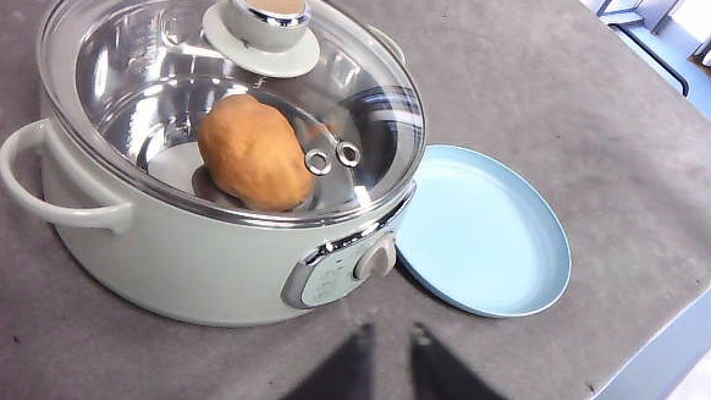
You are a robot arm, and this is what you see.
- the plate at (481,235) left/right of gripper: right
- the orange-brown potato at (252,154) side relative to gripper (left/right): left
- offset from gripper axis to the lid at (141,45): 17.0 cm left, 5.6 cm up
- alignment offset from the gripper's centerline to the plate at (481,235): 8.7 cm right, 12.4 cm down
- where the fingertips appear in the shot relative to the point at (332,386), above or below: above
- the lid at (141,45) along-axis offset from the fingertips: 28.1 cm
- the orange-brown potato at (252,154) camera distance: 36.4 cm
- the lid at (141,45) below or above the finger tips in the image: above
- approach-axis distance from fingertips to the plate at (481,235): 39.2 cm
